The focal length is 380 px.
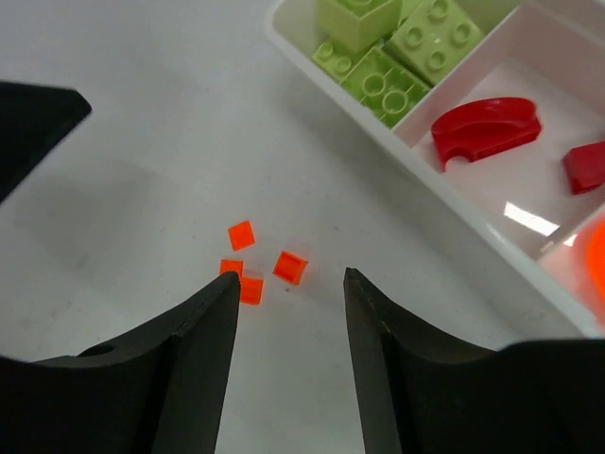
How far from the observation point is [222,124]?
270mm

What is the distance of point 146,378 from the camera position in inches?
2.50

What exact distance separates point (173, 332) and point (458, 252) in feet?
0.53

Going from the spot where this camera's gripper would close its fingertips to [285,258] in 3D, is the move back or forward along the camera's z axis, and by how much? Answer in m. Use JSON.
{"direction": "forward", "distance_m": 0.085}

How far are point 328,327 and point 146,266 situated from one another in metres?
0.15

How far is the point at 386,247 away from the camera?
21.5 centimetres

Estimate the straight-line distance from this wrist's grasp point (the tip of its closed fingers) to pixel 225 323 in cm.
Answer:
3.5

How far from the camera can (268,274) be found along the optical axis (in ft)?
0.79

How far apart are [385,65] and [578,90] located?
0.309ft

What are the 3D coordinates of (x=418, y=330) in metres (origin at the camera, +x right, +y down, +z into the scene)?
(0.026, 0.023, 0.084)

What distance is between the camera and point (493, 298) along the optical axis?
0.19 metres

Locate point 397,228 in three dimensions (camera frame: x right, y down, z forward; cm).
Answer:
(5.3, -0.1, 21.4)

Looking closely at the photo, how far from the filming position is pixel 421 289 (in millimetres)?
205

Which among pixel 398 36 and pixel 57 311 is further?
pixel 57 311

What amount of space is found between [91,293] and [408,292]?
244mm

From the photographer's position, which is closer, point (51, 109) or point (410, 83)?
point (51, 109)

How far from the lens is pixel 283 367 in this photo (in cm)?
22.7

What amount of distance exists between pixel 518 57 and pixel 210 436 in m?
0.22

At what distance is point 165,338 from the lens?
0.266 feet

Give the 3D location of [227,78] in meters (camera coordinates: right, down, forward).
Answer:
(-0.057, -0.112, 0.275)

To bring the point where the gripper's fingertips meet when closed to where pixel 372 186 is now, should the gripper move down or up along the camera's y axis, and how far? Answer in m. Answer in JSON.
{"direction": "up", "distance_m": 0.045}

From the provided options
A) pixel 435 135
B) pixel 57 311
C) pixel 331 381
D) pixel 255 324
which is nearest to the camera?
pixel 435 135

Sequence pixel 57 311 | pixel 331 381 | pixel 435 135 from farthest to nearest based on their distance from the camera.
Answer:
pixel 57 311
pixel 331 381
pixel 435 135

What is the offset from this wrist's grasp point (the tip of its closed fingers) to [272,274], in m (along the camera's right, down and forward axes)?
(-0.015, 0.009, 0.090)

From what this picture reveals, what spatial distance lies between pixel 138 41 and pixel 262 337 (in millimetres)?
269

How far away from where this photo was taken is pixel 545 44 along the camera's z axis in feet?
0.57

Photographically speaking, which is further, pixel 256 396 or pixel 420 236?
pixel 256 396
